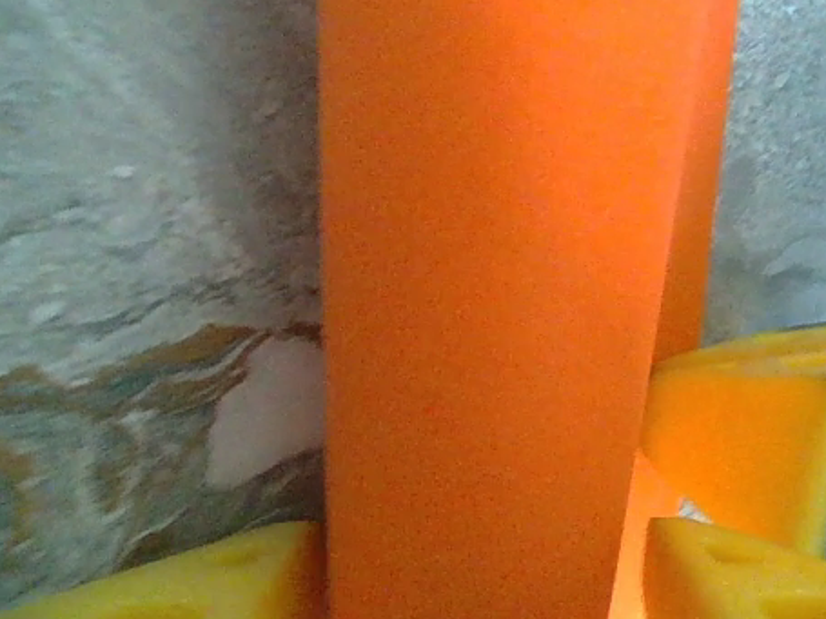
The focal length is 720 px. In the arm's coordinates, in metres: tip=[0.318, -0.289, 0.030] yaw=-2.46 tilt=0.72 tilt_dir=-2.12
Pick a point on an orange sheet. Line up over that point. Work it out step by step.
Orange sheet: pixel (523, 9)
Spot straight below the gripper: (480, 559)
Offset right in the picture ~ -0.008 m (as if seen from straight overhead; perspective puts the point's pixel right of the landing spot)
Offset up in the picture ~ 0.065 m
Picture right, in the arm's axes = (cos(yaw), sin(yaw)) = (cos(-2.46), sin(-2.46)) = (-0.777, -0.630)
Picture up, in the arm's axes = (-sin(yaw), cos(yaw)) = (0.630, -0.777)
Move = offset right * picture right + offset up * picture up = -0.008 * (-0.777, -0.630) + 0.065 * (0.630, -0.777) = (0.047, -0.045) m
New position = tip + move = (0.318, -0.289) + (0.047, -0.045) = (0.365, -0.334) m
Length of the move = sqrt(0.047**2 + (-0.045)**2) = 0.065 m
Lined up before moving (within 0.02 m)? 0.065 >= 0.02, so no
